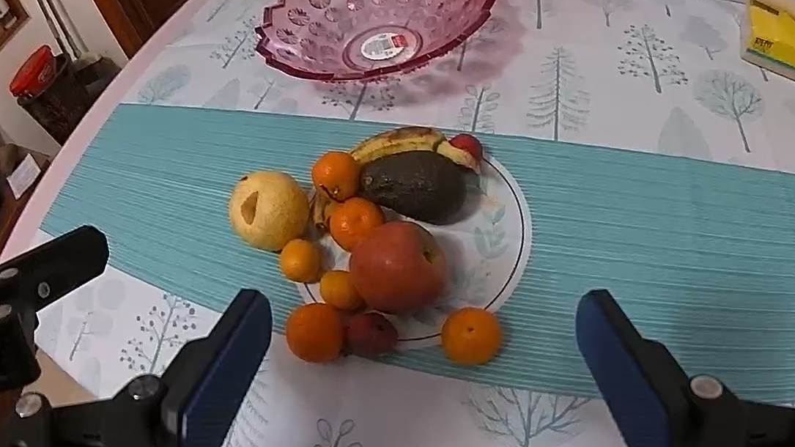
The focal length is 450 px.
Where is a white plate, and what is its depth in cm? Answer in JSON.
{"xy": [507, 245], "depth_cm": 35.2}
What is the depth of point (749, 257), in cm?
30.6
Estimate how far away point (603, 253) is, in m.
0.335
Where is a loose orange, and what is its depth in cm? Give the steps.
Location: (471, 335)
Edge pixels: (439, 336), (503, 336)
Size in pixels = 503 - 439 = 64 px
True size ~ 4.3 cm
Distance from the camera = focal length * true size / size in pixels = 450 * 4.3 / 64 = 30.2 cm
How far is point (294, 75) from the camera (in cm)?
41.2
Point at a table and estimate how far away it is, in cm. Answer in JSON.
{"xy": [751, 253], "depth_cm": 30.7}
